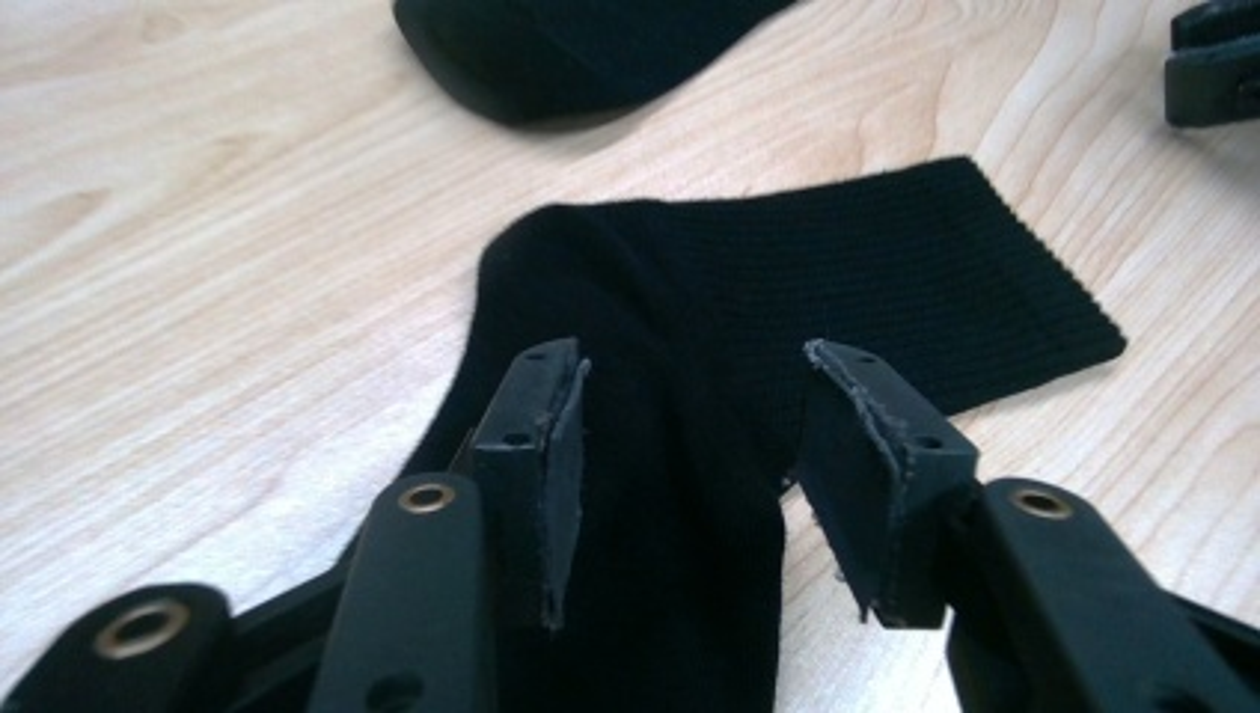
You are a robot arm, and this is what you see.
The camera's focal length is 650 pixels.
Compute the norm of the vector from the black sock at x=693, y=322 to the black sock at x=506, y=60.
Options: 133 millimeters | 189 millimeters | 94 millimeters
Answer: 94 millimeters
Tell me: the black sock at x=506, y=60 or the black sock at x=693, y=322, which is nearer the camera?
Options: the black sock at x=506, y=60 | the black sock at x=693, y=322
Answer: the black sock at x=693, y=322
